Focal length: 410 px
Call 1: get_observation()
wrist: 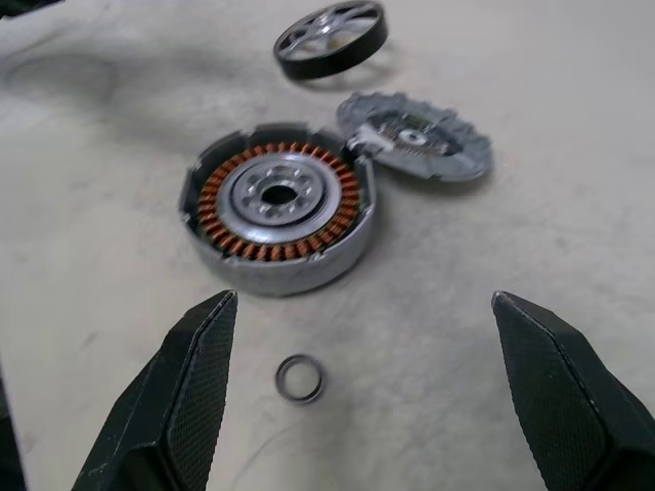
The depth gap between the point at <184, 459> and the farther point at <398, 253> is 0.13 meters.
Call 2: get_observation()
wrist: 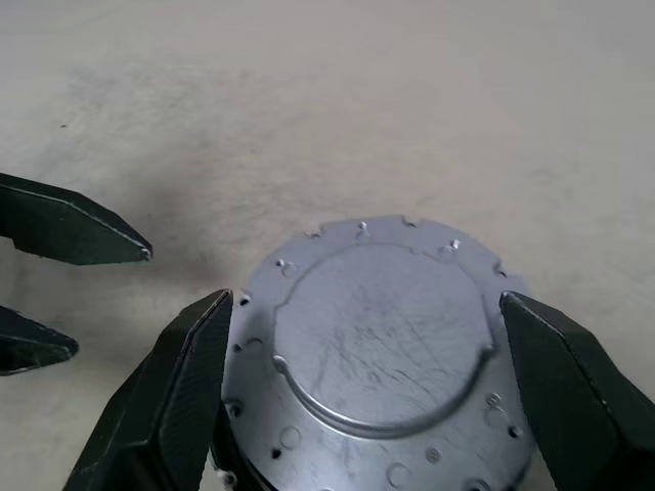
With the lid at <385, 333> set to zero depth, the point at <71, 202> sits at 0.03 meters.
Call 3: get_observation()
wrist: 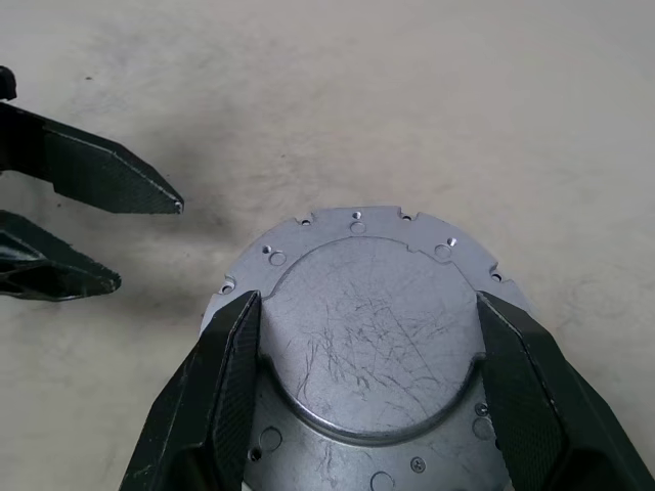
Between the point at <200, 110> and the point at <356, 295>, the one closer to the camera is the point at <356, 295>.
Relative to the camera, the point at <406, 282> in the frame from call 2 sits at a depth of 0.10 meters.
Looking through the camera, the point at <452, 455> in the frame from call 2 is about 0.08 meters away.
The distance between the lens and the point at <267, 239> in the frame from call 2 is 0.19 meters.
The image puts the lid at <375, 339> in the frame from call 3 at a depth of 0.10 meters.
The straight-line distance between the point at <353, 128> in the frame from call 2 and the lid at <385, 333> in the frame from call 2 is 0.16 meters.
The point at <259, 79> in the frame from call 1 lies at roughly 0.29 meters from the camera.
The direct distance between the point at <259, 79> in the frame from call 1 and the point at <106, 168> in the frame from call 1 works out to 0.12 meters.
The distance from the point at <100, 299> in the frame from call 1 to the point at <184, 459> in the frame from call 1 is 0.14 meters.
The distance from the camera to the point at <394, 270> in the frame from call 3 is 0.11 meters.
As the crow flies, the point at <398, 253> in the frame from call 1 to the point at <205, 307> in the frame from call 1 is 0.12 meters.
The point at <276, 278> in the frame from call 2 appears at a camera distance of 0.11 meters.
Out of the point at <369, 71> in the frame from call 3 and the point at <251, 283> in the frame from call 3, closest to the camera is the point at <251, 283> in the frame from call 3.
